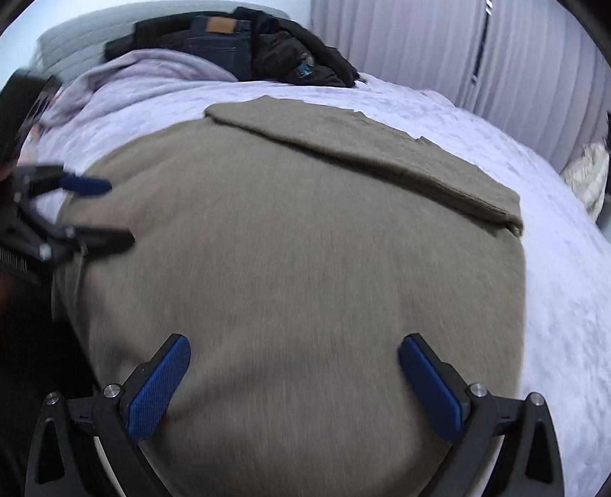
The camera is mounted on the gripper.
**Question:** Checking: how far is the spot at pixel (385, 77) from my camera right now? Report lengths in mm.
**Answer:** I'd estimate 1534 mm.

**Question:** In this photo, does the spot at pixel (158, 195) lie less than 81 mm from the point the shot was taken from? (yes/no)
**Answer:** No

**Question:** Check whether the spot at pixel (319, 210) lies at a greater depth than the spot at pixel (280, 480). (yes/no)
**Answer:** Yes

**Question:** The spot at pixel (244, 272) is how far from the camera? Report lengths in mm.
**Answer:** It's about 116 mm away.

**Question:** How far away does the spot at pixel (262, 113) sit from the point where this was shot? Report lengths in mm.
**Answer:** Roughly 293 mm.

**Question:** In this picture, how far from the camera is the spot at pixel (440, 160)? Report lengths in mm.
**Answer:** Roughly 271 mm.

**Question:** how far is it the spot at pixel (262, 113) to the spot at pixel (158, 195)
Report lengths in mm.
**Answer:** Around 206 mm.

